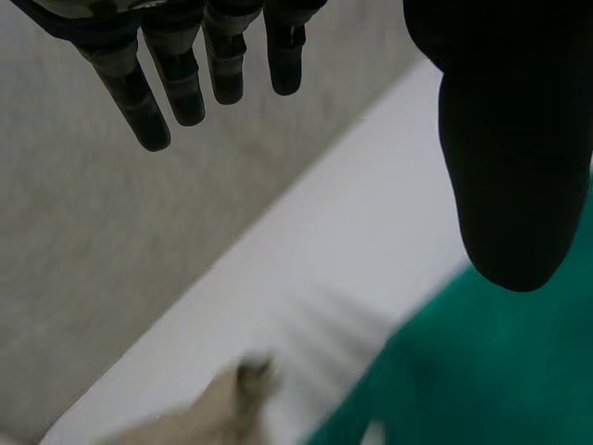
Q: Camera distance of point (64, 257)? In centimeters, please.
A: 55.7 centimeters
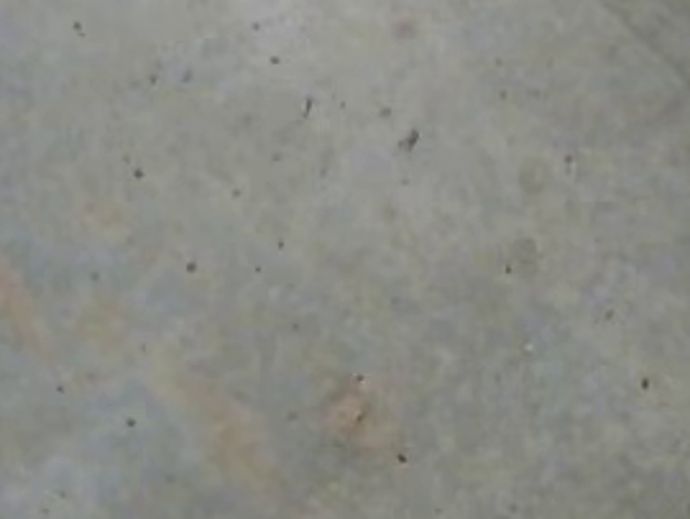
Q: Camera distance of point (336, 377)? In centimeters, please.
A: 51.4 centimeters
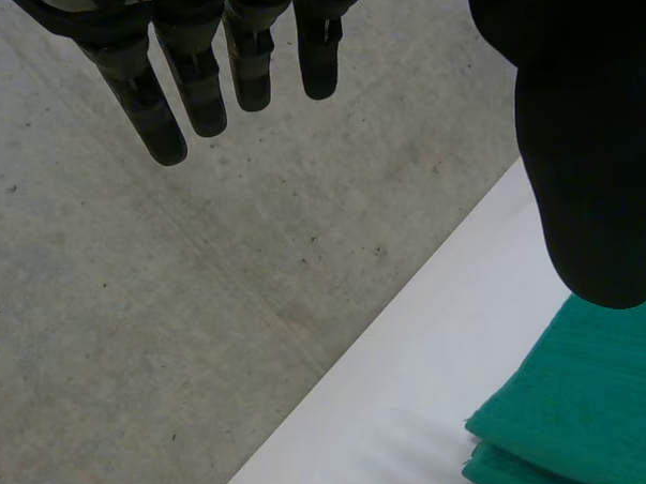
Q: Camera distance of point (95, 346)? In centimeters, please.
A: 56.0 centimeters
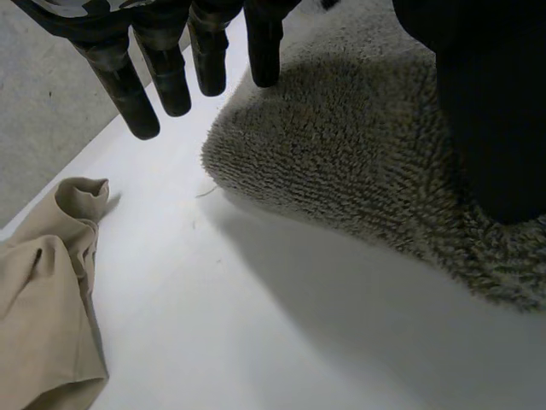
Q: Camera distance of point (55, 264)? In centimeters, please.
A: 27.0 centimeters
